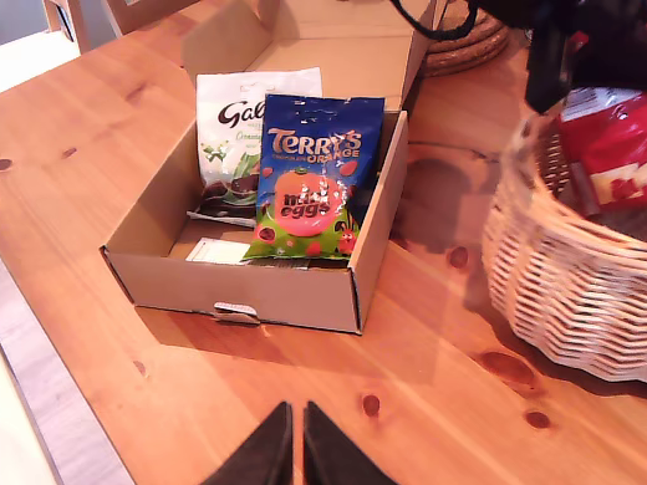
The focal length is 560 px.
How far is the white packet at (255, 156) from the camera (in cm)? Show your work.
Physical span ~ 13.9 cm
Edge pixels: (251, 226), (260, 73)
Apparent span = sqrt((260 - 251)**2 + (226 - 73)**2) = 153 px
Depth = focal length * physical span / apparent span = 560 * 13.9 / 153 = 50.9 cm
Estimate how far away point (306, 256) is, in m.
0.464
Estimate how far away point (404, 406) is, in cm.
37.4
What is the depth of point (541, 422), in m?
0.351
